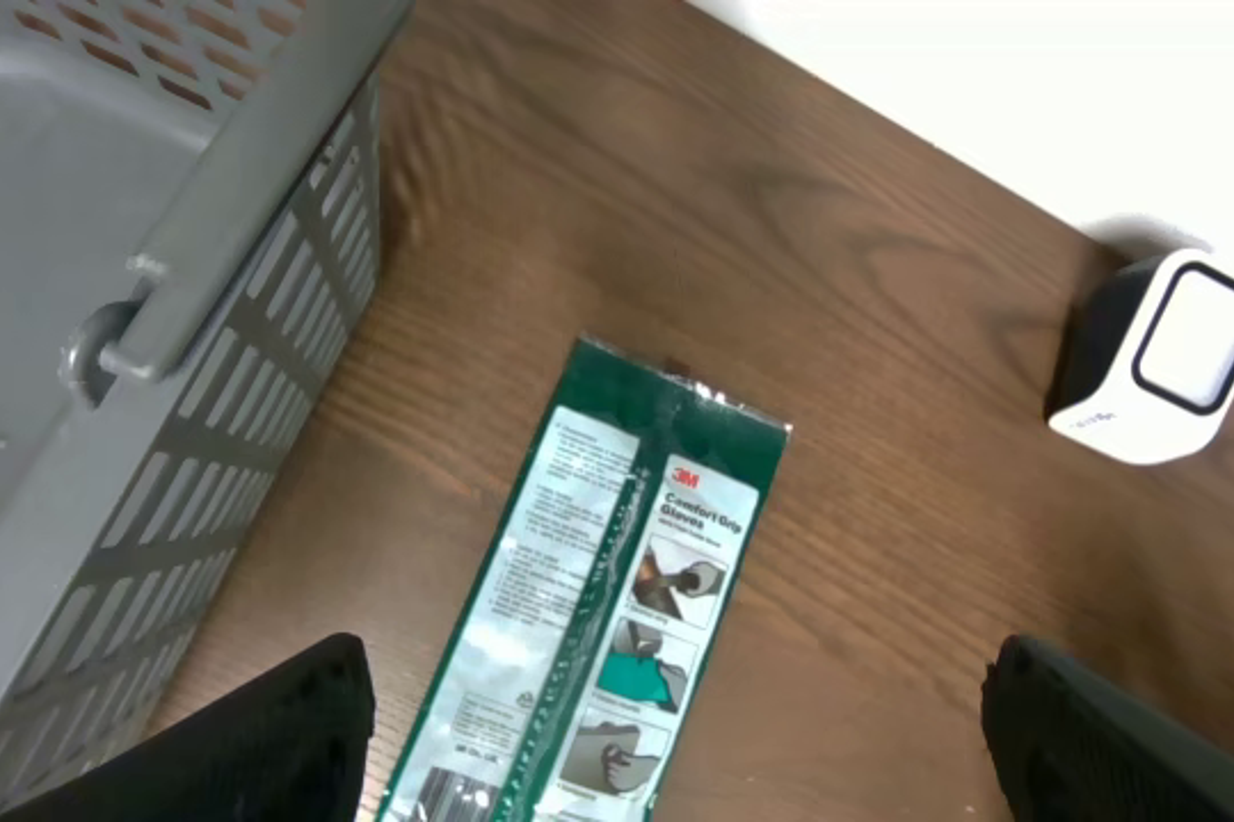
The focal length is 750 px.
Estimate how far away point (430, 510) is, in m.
0.405
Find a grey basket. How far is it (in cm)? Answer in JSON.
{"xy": [161, 243], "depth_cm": 13.7}
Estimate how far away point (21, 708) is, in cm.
17.7
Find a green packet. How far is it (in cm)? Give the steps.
Location: (572, 665)
Opposite edges: (478, 576), (704, 669)
Apparent span = sqrt((704 - 478)**2 + (669 - 576)**2) = 244 px
Physical span ~ 13.6 cm
Distance = focal length * physical span / apparent span = 750 * 13.6 / 244 = 41.8 cm
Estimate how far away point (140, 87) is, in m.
0.363
